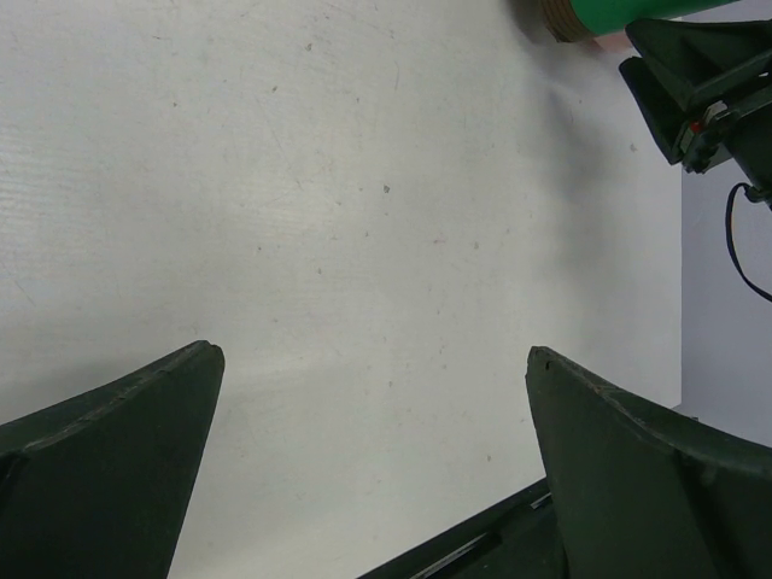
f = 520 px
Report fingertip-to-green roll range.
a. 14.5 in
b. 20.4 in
a
